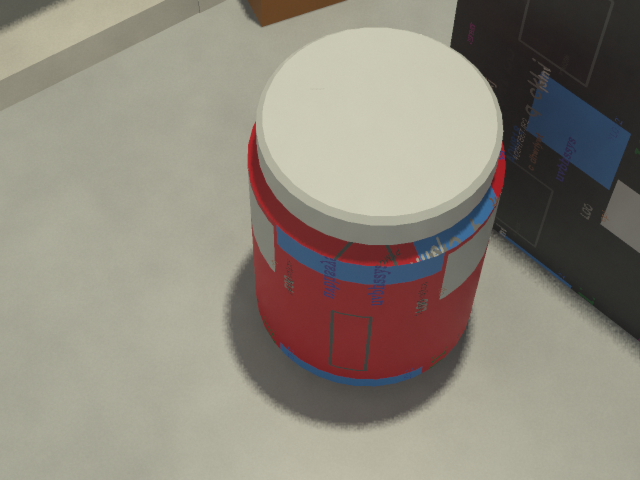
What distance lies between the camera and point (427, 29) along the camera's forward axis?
539 mm

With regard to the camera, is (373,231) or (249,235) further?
(249,235)

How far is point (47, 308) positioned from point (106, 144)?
0.260 feet

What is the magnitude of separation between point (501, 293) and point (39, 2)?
0.234 meters

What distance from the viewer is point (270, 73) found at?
0.525 meters

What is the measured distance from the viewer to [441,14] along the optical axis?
21.42 inches

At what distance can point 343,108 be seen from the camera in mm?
373

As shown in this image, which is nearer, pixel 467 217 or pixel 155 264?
pixel 467 217

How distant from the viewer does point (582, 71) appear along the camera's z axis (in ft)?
1.252

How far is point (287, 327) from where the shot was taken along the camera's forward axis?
0.427 m

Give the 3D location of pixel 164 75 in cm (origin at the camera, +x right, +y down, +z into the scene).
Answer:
(-6.7, -7.1, 52.4)

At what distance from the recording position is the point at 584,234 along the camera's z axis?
0.439m

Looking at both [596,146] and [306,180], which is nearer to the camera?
[306,180]

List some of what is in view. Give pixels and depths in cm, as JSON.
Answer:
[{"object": "jar", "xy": [372, 202], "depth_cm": 35.5}]

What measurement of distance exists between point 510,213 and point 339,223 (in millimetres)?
130

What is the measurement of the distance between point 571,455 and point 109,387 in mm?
170

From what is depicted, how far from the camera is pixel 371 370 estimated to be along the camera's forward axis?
1.411 ft

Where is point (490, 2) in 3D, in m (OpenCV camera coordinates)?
(0.056, -0.077, 0.393)
